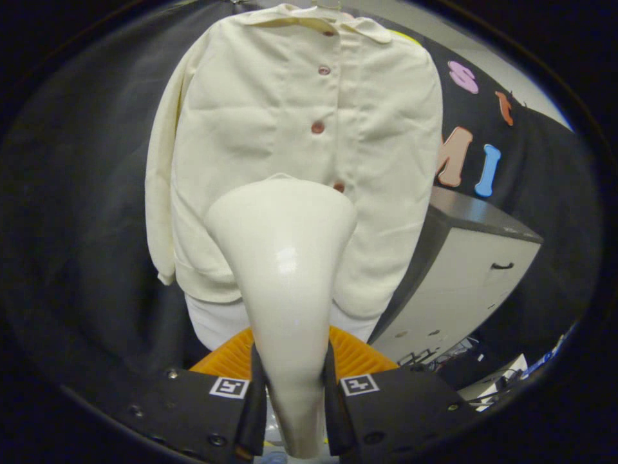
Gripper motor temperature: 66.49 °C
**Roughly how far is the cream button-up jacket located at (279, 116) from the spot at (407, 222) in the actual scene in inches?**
8.7 inches.

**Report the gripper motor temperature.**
66.49 °C

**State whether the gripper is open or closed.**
Closed around an object

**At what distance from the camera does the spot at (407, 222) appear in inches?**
10.2 inches.

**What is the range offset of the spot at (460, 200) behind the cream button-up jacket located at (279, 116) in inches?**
7.0 inches.

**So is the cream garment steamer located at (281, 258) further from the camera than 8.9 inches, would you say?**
No.

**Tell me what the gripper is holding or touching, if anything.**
It is holding a glossy cream-white object with a wide, flared head that looks like a garment steamer.

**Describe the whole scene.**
A cream button-up garment hangs against a dark backdrop, with a gripper holding a glossy off-white flared tool in front of it. To the right are a light-fronted cabinet with a dark top and some colorful letters on the dark backdrop. Some clutter is visible at the lower right.

